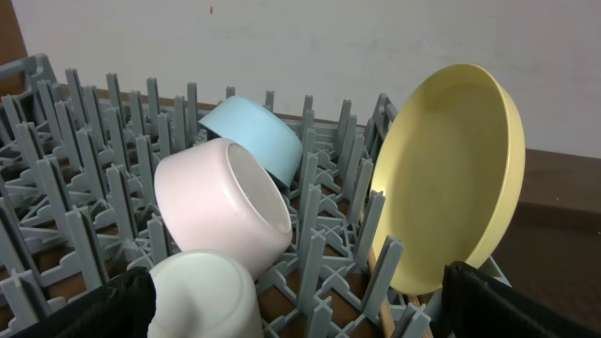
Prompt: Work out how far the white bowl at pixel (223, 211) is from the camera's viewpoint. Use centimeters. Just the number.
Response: 20.2

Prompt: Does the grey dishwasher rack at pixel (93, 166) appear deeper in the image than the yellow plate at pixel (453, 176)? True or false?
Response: True.

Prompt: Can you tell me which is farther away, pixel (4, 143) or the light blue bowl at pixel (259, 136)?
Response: pixel (4, 143)

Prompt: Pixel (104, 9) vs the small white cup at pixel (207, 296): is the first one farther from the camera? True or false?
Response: True.

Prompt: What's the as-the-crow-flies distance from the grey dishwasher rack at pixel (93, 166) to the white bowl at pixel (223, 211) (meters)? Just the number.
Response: 0.195

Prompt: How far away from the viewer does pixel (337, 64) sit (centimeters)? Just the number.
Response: 56.2

